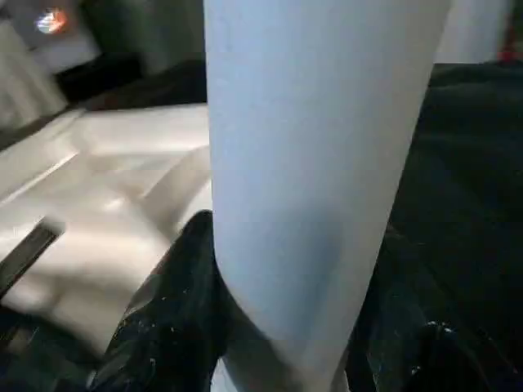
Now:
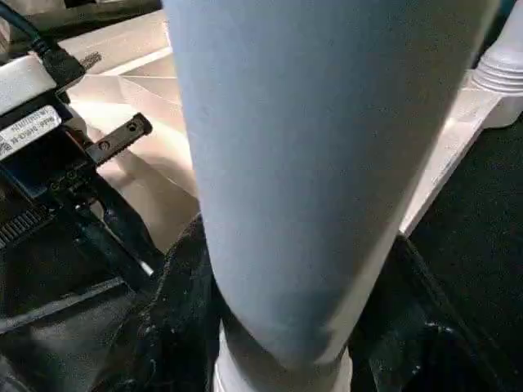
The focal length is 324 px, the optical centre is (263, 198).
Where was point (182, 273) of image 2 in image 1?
on the gripper
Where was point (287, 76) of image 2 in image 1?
out of view
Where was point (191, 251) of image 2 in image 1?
on the gripper
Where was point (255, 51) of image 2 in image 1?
out of view
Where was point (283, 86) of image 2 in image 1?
out of view
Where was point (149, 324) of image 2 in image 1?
on the gripper
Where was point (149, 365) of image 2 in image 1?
on the gripper
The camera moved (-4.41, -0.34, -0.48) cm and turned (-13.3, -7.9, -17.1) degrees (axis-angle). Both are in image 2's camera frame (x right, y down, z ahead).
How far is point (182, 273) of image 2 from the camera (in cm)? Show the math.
Same point in image 1: it moves with the camera, so can't triangulate
Estimated depth ≈ 6.8 cm
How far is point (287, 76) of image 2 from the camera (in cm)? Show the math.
Same point in image 1: out of view, so can't triangulate
Estimated depth ≈ 4.1 cm
